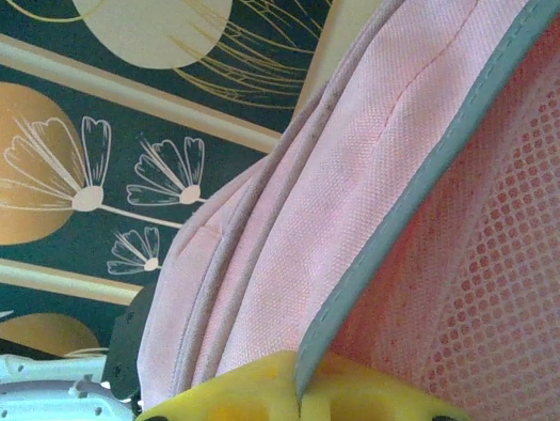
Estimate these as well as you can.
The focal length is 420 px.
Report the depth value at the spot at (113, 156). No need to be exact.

about 0.71 m

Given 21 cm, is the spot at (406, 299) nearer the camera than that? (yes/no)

yes

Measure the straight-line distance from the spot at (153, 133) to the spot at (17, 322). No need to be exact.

about 0.41 m

